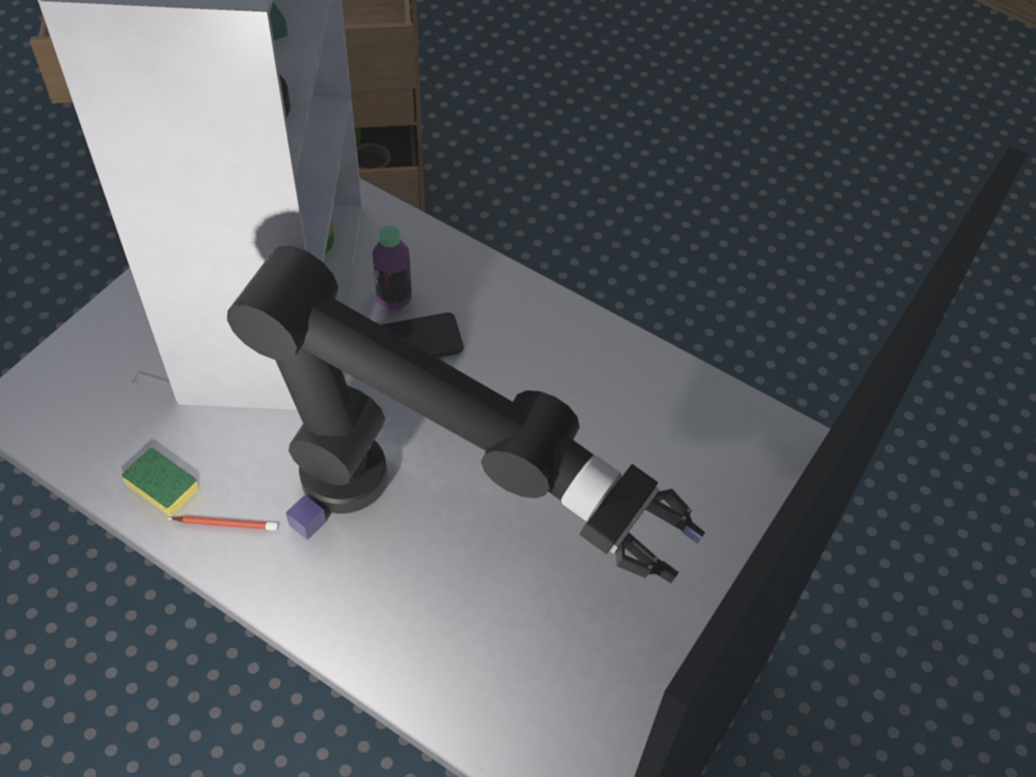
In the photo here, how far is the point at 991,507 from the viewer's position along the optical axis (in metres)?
2.550

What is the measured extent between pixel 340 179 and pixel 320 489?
21.33 inches

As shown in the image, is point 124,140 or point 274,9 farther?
point 274,9

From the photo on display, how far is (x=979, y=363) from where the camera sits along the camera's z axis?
277.2cm

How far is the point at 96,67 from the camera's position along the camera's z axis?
1219mm

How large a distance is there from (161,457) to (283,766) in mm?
814

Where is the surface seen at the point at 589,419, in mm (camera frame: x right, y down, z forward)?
(102, 44, 1718)

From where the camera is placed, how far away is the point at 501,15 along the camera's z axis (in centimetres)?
344.2

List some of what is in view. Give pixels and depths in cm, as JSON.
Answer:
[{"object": "pen", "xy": [226, 522], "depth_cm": 159.1}, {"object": "block", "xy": [306, 517], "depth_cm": 157.1}]

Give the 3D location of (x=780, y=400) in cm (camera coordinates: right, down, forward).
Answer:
(58.6, 2.6, 269.2)

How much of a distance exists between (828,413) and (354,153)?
1.326 m

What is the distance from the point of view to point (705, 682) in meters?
0.943

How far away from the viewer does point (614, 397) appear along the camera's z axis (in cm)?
174.2

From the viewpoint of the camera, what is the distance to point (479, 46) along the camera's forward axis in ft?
11.025

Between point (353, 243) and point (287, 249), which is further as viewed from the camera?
point (353, 243)

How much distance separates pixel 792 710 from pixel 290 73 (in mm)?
1513

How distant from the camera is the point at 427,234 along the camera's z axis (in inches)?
75.32
